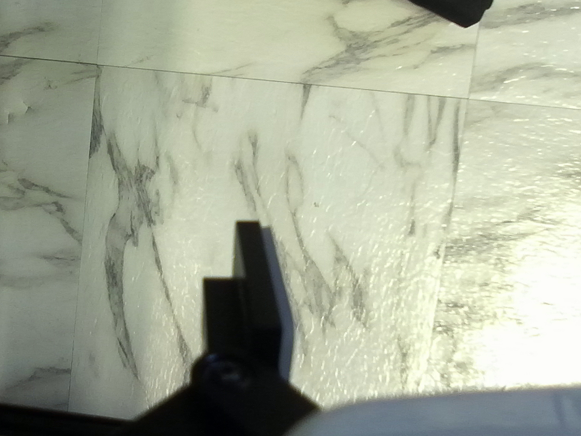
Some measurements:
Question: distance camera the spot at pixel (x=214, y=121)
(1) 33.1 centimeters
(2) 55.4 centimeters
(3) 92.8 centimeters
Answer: 2

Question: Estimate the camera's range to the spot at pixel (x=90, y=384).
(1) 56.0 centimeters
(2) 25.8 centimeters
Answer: 1

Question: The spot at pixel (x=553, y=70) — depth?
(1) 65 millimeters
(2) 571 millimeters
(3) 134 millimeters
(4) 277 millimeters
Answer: 2

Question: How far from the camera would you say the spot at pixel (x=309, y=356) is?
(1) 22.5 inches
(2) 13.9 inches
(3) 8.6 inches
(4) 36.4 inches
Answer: 1

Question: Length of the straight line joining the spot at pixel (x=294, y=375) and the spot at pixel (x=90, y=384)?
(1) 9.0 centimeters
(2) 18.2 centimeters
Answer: 2

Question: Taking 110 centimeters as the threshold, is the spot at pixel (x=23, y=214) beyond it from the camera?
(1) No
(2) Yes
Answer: 1

